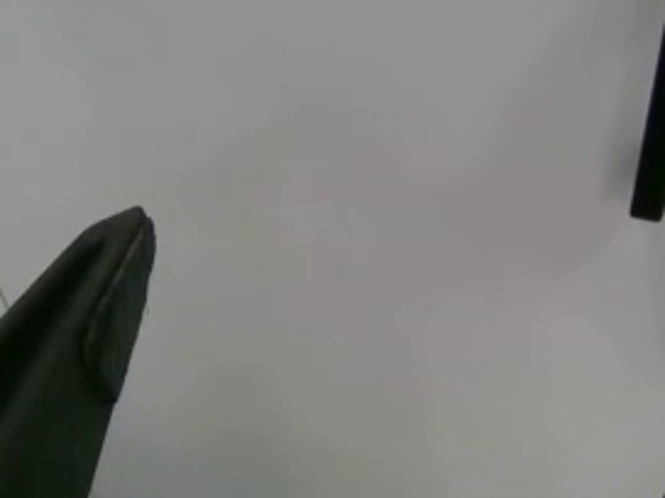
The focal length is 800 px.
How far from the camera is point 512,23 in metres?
0.257

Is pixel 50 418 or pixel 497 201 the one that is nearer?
pixel 50 418

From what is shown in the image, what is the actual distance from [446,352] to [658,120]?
0.506ft

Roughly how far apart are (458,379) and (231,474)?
198 mm

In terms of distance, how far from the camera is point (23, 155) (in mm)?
396

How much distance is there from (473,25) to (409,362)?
0.167 metres

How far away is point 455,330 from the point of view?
0.347m

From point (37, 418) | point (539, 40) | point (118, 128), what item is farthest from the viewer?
point (118, 128)

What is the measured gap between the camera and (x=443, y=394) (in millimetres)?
373

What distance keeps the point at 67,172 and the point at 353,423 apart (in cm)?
18.9

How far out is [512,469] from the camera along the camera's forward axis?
0.385m

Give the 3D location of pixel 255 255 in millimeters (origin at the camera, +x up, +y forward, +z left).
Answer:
(-3, 371, 34)

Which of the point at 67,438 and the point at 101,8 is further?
the point at 101,8

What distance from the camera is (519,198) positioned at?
29.4 centimetres

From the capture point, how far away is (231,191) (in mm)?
353

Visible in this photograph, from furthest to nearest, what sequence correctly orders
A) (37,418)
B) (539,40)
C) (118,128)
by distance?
(118,128) > (539,40) > (37,418)

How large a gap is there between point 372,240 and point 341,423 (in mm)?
130

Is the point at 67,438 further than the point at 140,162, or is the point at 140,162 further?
the point at 140,162

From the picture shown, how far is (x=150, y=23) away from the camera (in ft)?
1.030

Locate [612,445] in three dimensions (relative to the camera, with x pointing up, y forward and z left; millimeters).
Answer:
(-89, 348, -127)

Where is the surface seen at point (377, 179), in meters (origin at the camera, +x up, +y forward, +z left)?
(0.027, 0.316, -0.019)

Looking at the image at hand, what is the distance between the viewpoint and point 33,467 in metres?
0.086

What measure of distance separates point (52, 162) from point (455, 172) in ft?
0.655
